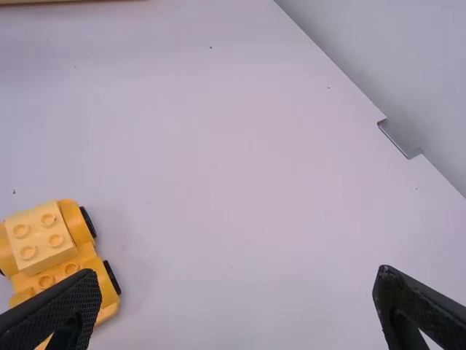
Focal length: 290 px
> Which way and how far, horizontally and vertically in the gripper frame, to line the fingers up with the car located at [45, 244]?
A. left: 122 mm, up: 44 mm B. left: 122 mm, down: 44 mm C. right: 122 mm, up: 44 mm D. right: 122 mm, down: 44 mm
B. left: 122 mm, down: 44 mm
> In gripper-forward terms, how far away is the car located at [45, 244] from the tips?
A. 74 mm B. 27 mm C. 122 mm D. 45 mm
A. 74 mm
